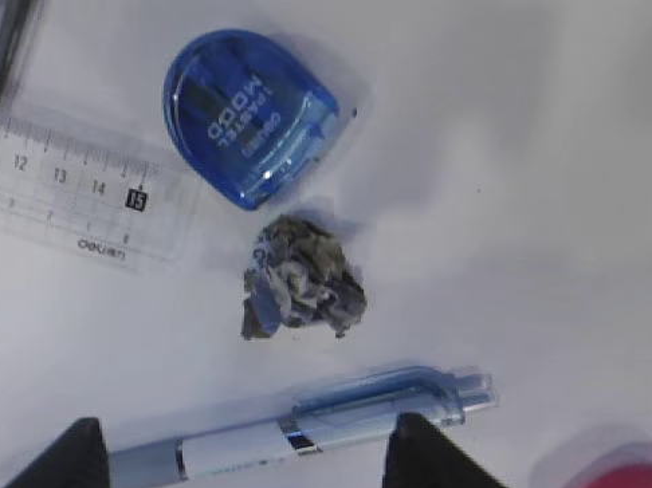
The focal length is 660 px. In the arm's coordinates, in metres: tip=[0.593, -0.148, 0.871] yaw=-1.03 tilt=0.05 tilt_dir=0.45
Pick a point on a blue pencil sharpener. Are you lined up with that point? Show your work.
Blue pencil sharpener: at (252, 119)
Going straight down, the gripper lands at: (238, 308)
Offset right in the picture: about 0.004 m
Offset up in the picture: about 0.049 m
Picture right, in the arm's axes = (cos(yaw), sin(yaw)) = (cos(-1.03), sin(-1.03)) = (0.515, -0.857)
Picture up, in the arm's axes = (-sin(yaw), cos(yaw)) = (0.857, 0.515)
Move = offset right * picture right + offset up * picture up = 0.004 * (0.515, -0.857) + 0.049 * (0.857, 0.515) = (0.044, 0.022) m
Goal = tip + move = (0.593, -0.148) + (0.044, 0.022) = (0.637, -0.126) m
Length of the move = sqrt(0.044^2 + 0.022^2) = 0.049 m
Lined up (within 0.02 m)? 0.049 >= 0.02, so no
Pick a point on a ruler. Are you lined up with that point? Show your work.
Ruler: at (62, 188)
Going straight down, the gripper lands at: (238, 308)
Offset right in the picture: about -0.046 m
Offset up in the picture: about 0.031 m
Picture right, in the arm's axes = (cos(yaw), sin(yaw)) = (cos(-1.03), sin(-1.03)) = (0.515, -0.857)
Picture up, in the arm's axes = (-sin(yaw), cos(yaw)) = (0.857, 0.515)
Move = offset right * picture right + offset up * picture up = -0.046 * (0.515, -0.857) + 0.031 * (0.857, 0.515) = (0.003, 0.055) m
Goal = tip + move = (0.593, -0.148) + (0.003, 0.055) = (0.596, -0.093) m
Length of the move = sqrt(0.003^2 + 0.055^2) = 0.055 m
Lined up (within 0.02 m)? 0.055 >= 0.02, so no
